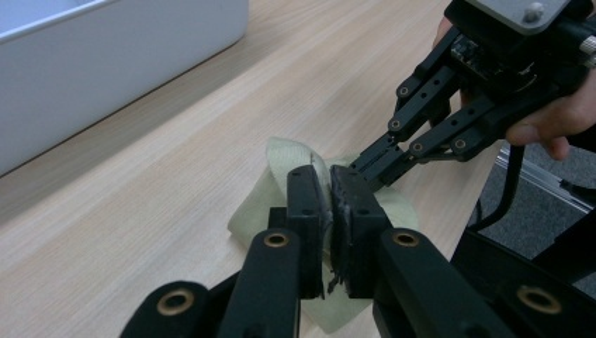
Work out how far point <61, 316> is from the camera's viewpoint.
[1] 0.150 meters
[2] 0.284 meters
[1] 0.150 meters
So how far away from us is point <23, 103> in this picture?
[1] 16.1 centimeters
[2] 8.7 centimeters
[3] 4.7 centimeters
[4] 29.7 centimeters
[1] 16.1 centimeters
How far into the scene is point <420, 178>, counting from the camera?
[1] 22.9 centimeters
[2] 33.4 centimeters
[1] 22.9 centimeters
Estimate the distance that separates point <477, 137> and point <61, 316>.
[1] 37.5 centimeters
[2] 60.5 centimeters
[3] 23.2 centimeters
[3] 23.2 centimeters
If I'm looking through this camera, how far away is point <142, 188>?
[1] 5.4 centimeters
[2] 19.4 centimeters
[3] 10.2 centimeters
[2] 19.4 centimeters
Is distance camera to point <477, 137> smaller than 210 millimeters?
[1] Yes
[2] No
[1] Yes
